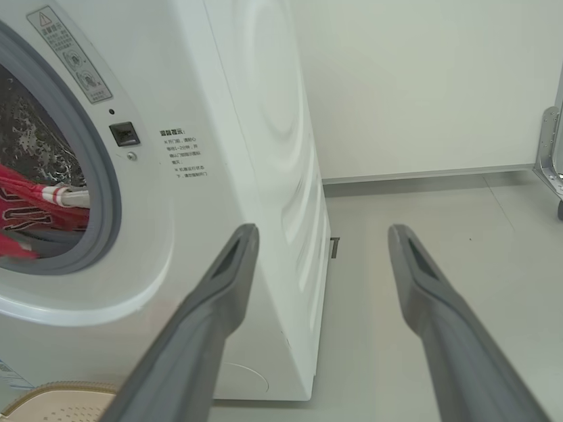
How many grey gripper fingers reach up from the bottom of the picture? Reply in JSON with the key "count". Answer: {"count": 2}
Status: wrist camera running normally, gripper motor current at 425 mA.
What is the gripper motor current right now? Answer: The gripper motor current is 425 mA.
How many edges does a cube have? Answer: A cube has 12 edges.
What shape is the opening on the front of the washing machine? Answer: The opening is round.
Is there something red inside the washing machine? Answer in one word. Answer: Yes
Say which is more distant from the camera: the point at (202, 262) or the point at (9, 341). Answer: The point at (9, 341)
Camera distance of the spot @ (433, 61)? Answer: 28.0 in
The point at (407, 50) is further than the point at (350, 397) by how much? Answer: 7.9 in
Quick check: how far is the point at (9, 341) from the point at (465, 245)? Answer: 33.8 in
